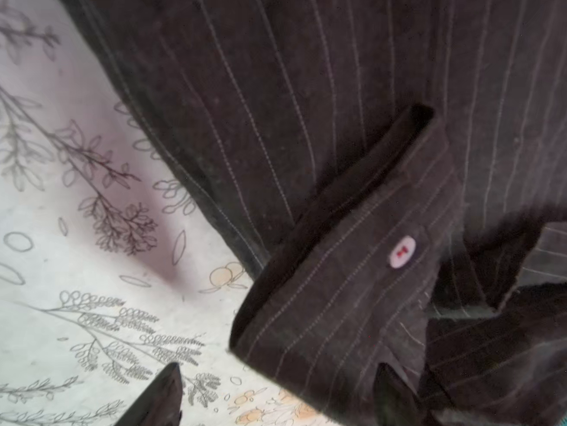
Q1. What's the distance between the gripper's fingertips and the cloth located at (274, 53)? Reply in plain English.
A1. Distance is 9 cm.

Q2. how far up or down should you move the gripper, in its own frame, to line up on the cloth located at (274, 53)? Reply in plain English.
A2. It's 9 cm up.

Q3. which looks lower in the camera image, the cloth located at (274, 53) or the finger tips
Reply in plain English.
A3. In the camera image, the finger tips appear lower than the cloth located at (274, 53).

